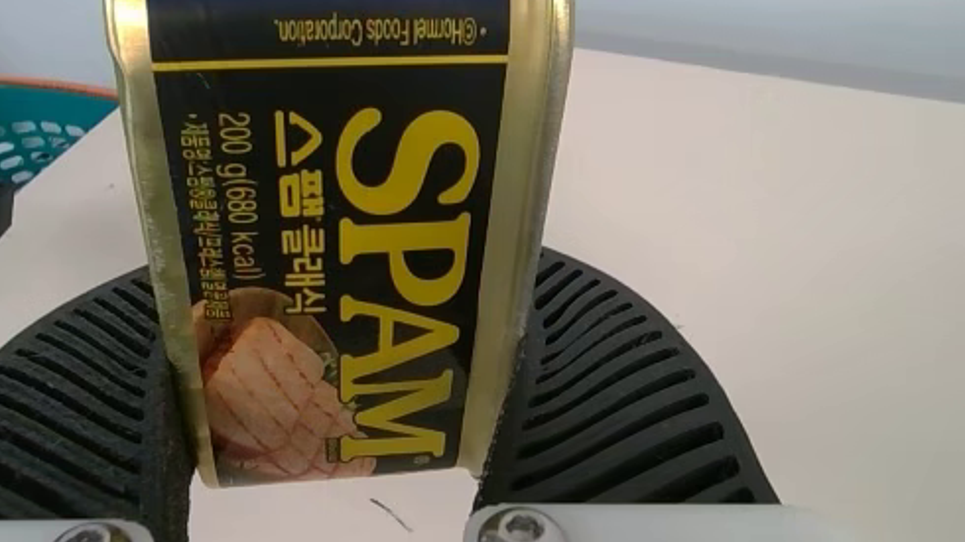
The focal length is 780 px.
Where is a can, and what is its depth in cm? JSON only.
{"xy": [343, 34], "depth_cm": 7.6}
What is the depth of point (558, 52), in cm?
8.0
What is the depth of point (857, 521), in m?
0.271
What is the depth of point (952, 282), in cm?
32.7
